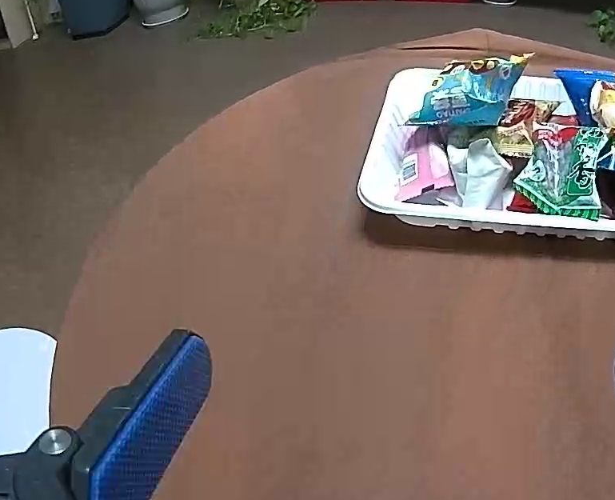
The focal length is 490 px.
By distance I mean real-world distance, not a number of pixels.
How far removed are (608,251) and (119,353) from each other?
1.037 ft

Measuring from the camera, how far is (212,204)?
368mm

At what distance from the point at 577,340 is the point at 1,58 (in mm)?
3232

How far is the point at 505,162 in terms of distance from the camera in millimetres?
333

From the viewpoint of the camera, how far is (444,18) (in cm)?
174.7

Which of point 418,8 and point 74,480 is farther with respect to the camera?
point 418,8

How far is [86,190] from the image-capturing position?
1.343 m

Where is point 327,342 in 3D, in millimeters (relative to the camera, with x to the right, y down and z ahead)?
(10, 51, 272)

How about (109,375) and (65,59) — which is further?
(65,59)

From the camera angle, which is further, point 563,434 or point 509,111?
point 509,111

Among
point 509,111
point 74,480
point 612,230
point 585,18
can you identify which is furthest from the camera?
point 585,18

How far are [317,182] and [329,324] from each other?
0.422 ft

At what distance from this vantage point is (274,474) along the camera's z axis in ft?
0.733

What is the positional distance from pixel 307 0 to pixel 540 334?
211.8cm

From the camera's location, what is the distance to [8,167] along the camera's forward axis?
1527 millimetres

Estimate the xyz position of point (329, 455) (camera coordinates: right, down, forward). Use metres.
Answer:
(0.007, 0.100, 0.226)

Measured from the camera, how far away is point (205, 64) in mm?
1757

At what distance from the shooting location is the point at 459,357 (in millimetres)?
251

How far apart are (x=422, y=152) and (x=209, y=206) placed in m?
0.165

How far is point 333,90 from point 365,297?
0.257m

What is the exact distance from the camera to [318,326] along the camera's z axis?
28.0cm

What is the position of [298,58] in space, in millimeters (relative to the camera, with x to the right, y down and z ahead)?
(-48, -665, 1641)

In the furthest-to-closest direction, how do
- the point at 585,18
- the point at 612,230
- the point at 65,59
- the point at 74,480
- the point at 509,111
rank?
1. the point at 65,59
2. the point at 585,18
3. the point at 509,111
4. the point at 612,230
5. the point at 74,480
